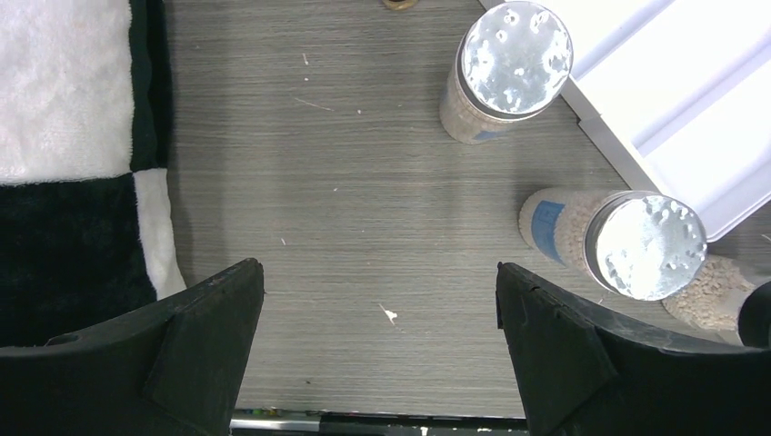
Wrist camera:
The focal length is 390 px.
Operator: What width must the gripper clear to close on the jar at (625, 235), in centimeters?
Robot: Roughly 5.1cm
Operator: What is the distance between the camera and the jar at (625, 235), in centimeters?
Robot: Roughly 20.2cm
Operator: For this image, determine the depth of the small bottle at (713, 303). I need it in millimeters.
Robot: Roughly 321mm
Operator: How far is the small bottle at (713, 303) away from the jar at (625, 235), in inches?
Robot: Roughly 7.8in
